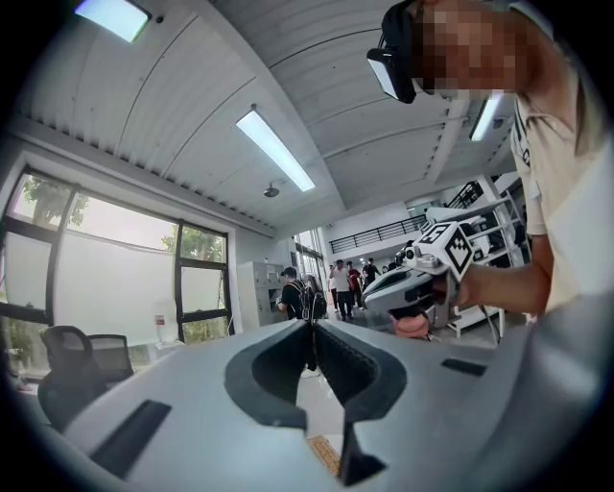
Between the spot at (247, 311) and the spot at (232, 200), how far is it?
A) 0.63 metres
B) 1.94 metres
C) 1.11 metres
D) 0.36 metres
B

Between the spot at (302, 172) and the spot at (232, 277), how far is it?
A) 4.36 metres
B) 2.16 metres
B

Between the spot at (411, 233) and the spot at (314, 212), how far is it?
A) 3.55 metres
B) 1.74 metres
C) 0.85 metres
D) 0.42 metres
A

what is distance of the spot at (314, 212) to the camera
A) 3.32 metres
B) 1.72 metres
A

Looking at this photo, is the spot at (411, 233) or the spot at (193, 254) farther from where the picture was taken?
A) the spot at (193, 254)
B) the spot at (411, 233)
B

